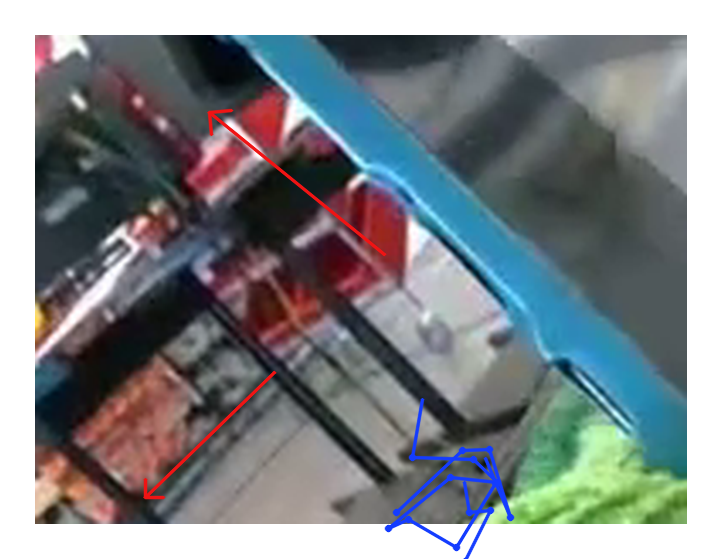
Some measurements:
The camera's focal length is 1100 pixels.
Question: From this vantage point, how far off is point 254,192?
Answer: Around 2.99 metres.

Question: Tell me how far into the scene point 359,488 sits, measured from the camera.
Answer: Close to 3.72 metres.

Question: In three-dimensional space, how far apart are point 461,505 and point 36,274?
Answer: roughly 1.23 metres

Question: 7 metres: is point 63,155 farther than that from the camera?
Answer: no

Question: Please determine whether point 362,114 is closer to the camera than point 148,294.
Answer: yes

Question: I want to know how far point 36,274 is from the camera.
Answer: Roughly 3.03 metres.

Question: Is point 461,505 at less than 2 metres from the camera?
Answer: no

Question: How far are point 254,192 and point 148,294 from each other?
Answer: Close to 0.37 metres.

